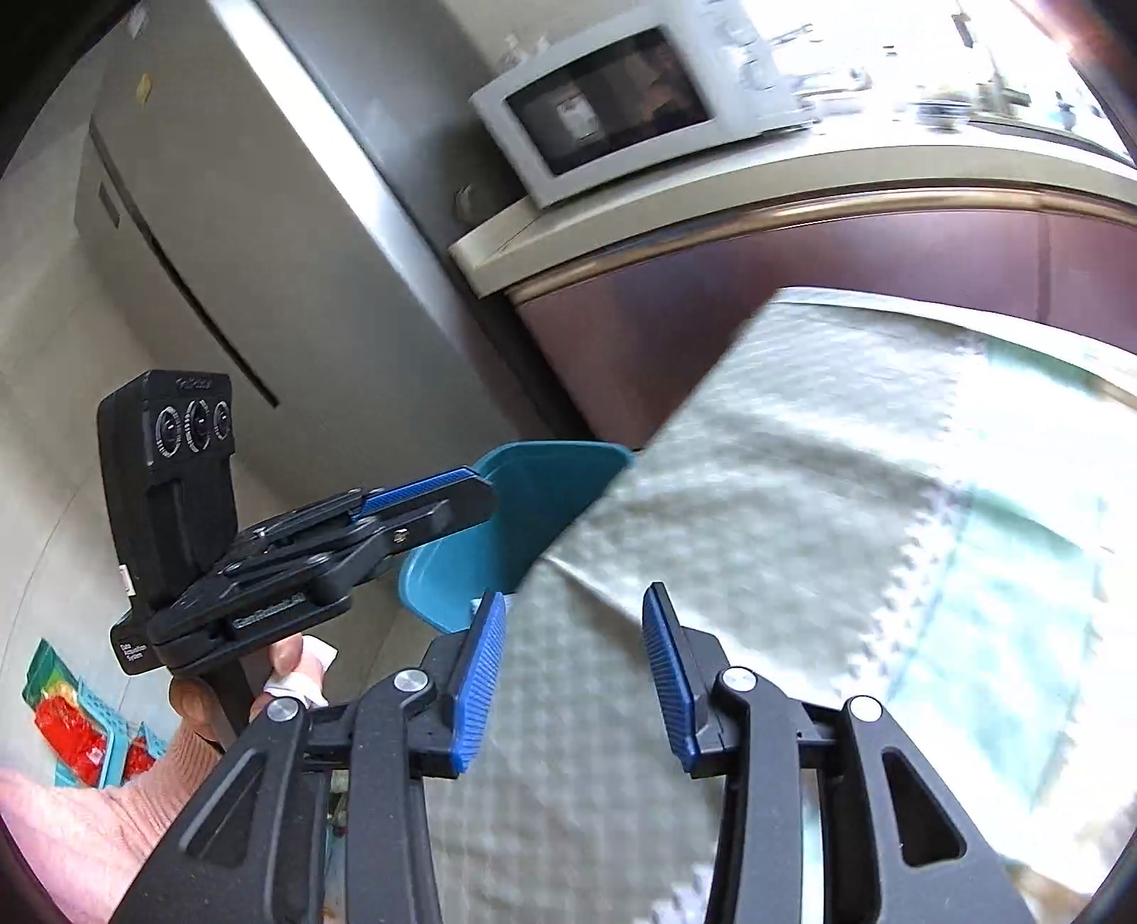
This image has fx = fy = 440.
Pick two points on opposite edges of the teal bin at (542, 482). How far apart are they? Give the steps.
Physical size ≈ 20.8 cm
Edge pixels: (416, 614), (573, 441)
Size in the image = √((573 − 416)² + (614 − 441)²) = 234 px
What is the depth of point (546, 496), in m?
0.460
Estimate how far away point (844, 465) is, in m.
0.177
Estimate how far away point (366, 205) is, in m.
0.395
